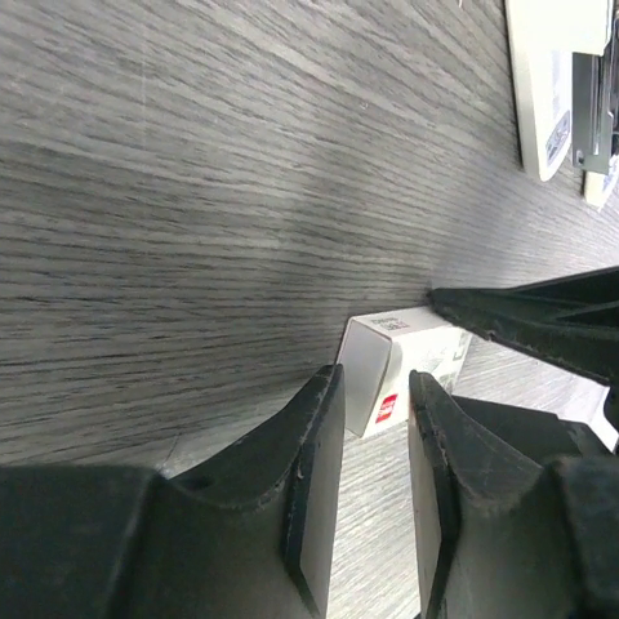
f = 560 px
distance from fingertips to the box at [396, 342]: 0.012 metres
